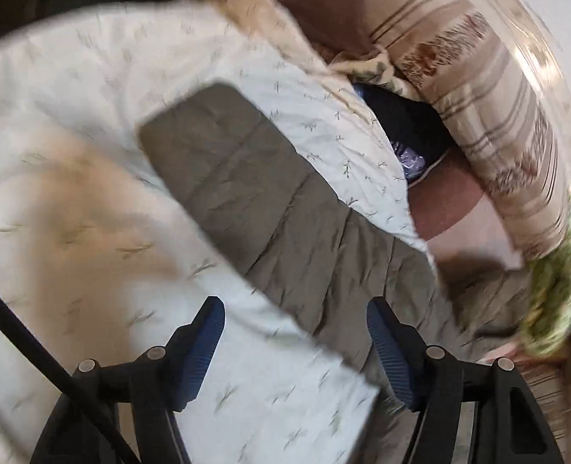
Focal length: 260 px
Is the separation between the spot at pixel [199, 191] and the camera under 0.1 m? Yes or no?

no

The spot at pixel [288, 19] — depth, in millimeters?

279 mm

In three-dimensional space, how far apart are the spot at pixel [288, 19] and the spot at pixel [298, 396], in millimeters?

452 mm

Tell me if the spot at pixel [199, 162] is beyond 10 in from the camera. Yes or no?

no

